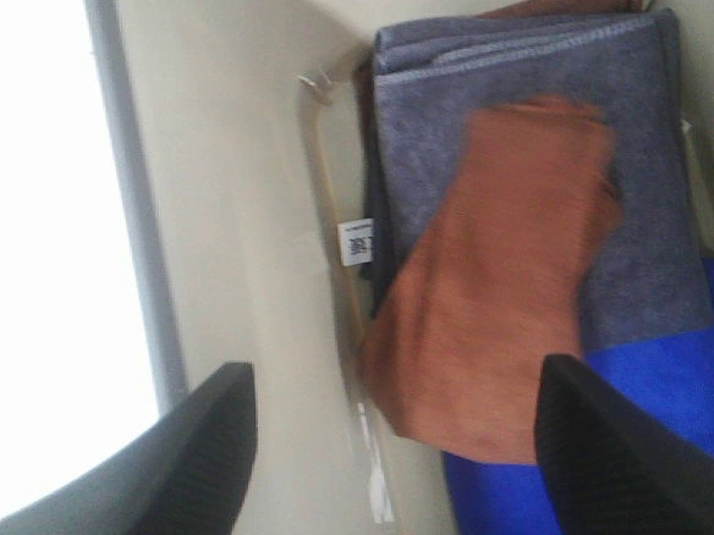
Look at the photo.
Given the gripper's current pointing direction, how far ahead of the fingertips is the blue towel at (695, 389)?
approx. 145 millimetres

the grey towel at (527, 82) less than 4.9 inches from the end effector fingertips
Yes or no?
no

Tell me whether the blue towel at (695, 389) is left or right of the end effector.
right

